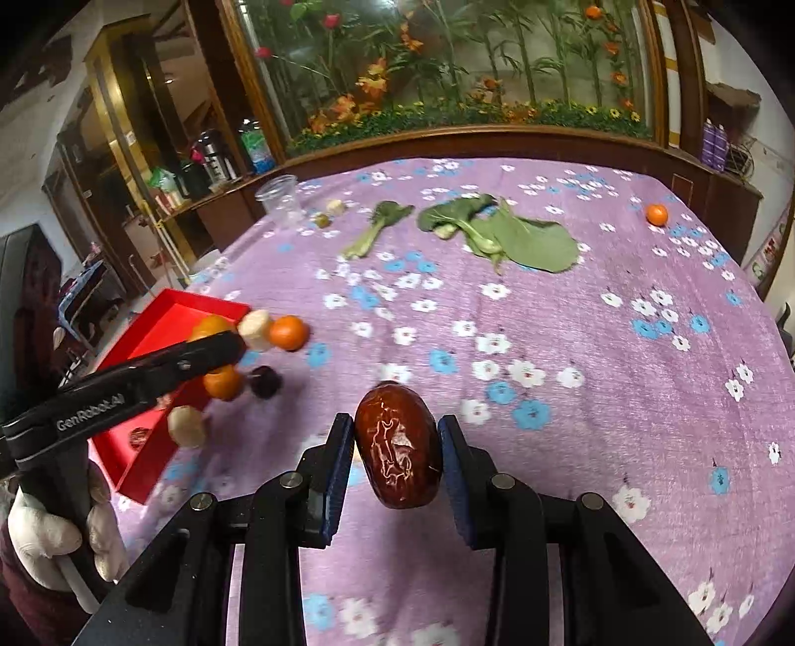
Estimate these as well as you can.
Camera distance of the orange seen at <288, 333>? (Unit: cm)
26.3 cm
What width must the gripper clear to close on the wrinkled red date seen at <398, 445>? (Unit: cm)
3.0 cm
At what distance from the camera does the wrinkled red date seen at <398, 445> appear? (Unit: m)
0.102 m
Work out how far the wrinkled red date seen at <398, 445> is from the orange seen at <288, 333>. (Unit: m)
0.192 m
